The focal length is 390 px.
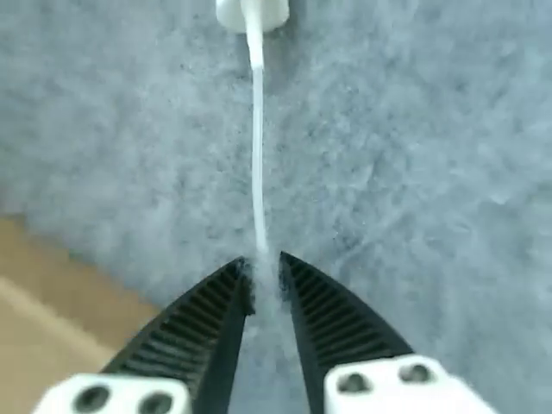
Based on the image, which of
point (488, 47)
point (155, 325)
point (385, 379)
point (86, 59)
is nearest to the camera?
point (385, 379)

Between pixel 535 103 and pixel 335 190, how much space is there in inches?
2.69

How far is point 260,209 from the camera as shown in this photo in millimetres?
141

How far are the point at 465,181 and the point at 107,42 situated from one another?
13.7 centimetres

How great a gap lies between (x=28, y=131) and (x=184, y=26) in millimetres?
75

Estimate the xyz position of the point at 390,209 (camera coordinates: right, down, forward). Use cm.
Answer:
(4.0, 0.1, 13.4)

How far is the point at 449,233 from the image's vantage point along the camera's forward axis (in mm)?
132

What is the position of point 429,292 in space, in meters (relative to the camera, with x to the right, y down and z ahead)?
(0.053, 0.030, 0.134)

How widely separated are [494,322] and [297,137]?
0.301 feet

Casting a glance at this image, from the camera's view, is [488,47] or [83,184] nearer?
[488,47]

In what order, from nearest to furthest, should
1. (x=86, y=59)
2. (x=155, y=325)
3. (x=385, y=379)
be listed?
(x=385, y=379), (x=155, y=325), (x=86, y=59)

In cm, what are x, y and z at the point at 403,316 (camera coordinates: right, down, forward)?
(4.5, 3.8, 13.6)

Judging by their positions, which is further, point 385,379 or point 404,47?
point 404,47

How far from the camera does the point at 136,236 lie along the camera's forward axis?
14.9cm

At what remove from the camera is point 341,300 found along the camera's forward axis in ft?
0.338

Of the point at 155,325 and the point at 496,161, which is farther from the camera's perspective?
the point at 496,161

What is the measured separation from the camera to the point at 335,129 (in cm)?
13.4

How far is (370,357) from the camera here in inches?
3.31

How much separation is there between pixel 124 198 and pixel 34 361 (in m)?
0.078

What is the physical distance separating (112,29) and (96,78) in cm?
1.9

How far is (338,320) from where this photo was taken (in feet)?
0.315

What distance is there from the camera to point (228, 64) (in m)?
0.138

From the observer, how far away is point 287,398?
145 millimetres
